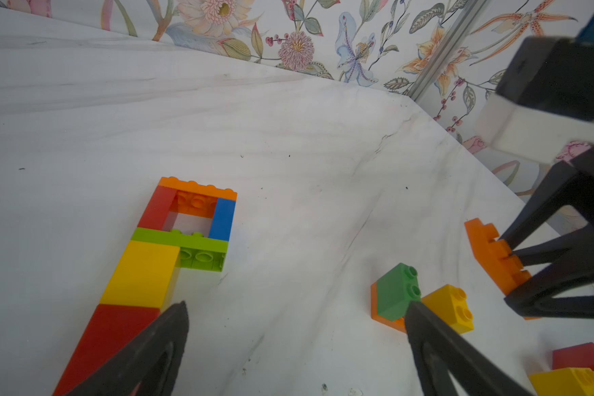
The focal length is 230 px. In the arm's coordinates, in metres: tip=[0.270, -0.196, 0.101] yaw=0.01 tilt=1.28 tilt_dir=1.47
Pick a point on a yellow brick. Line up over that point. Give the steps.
Yellow brick: at (447, 300)
Going straight down, the gripper lands at: (251, 363)
Gap right in the image ~ 0.138 m
Gap up in the image ~ 0.037 m
Image right, in the arm's axes = (cos(yaw), sin(yaw)) = (cos(0.01), sin(0.01)) = (1.000, 0.010)
Image up, in the arm's axes = (-sin(yaw), cos(yaw)) = (-0.010, 1.000)
Move = gap right * image right + gap up * image up = 0.138 * (1.000, 0.010) + 0.037 * (-0.010, 1.000) = (0.138, 0.038) m
Goal = tip + move = (0.270, -0.196) + (0.138, 0.038) = (0.408, -0.158) m
Distance to move = sqrt(0.138**2 + 0.038**2) = 0.143 m
Lined up before moving (within 0.02 m)? 0.143 >= 0.02, so no
